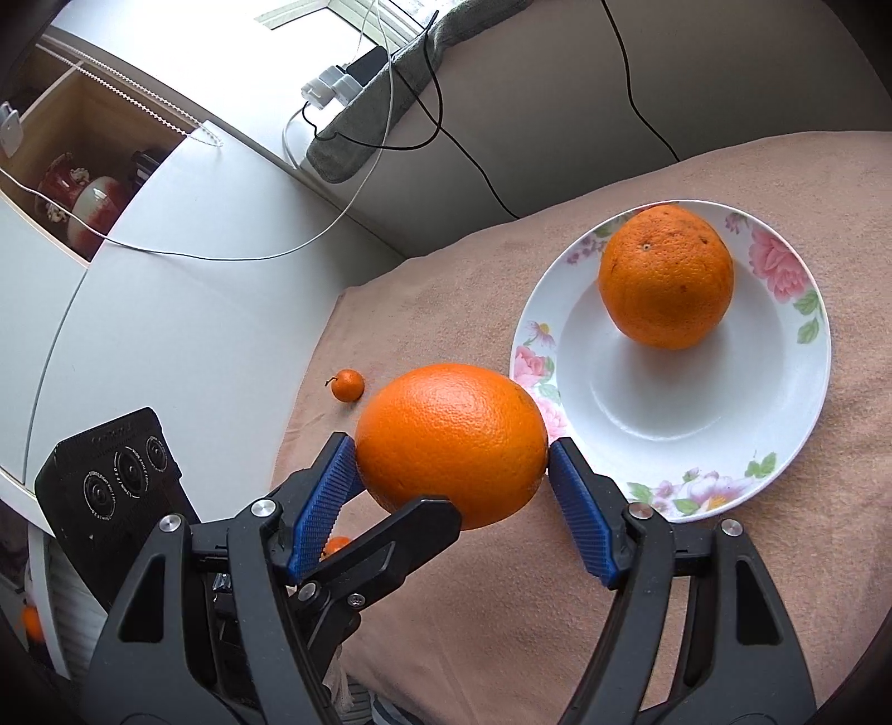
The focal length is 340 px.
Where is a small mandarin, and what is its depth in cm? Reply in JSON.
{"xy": [347, 385], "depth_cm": 35.4}
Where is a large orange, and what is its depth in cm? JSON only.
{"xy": [452, 444], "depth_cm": 9.6}
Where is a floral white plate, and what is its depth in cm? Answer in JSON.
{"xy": [725, 446], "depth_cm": 11.0}
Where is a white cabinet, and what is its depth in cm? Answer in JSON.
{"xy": [168, 313], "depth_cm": 33.5}
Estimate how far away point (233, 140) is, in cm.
40.2
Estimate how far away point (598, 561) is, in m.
0.064
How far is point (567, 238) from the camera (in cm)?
25.2
